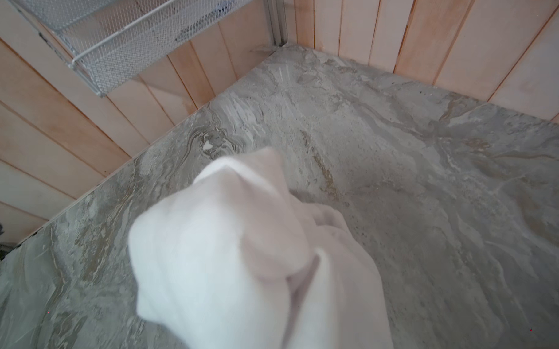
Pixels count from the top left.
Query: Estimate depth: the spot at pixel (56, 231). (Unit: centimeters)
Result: 31.1
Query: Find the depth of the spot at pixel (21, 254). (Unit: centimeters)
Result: 29.9
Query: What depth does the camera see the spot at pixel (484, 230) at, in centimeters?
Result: 21.8
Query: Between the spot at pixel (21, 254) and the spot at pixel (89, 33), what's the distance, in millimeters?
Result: 350
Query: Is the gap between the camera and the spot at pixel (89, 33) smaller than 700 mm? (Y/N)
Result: Y
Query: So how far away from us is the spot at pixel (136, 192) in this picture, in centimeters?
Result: 32.0
